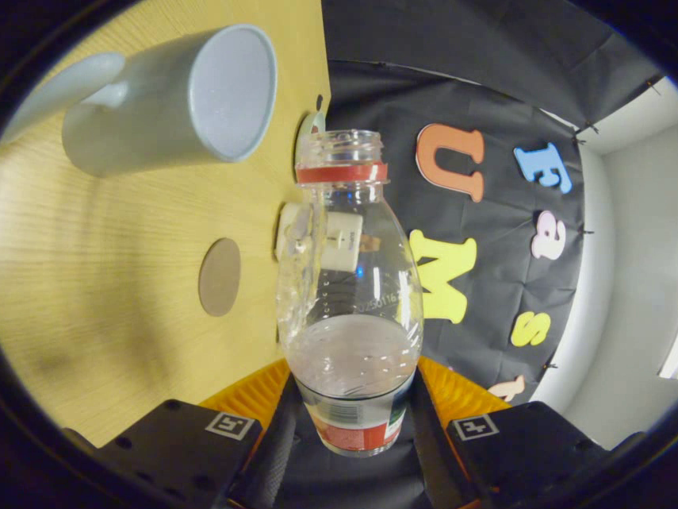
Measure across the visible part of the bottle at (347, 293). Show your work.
Real span ≈ 5.6 cm
Edges: (277, 293), (421, 293)
Span in pixels = 421 - 277 = 144 px
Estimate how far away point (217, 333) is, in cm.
28.6
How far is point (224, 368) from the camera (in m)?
0.29
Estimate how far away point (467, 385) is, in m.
0.10
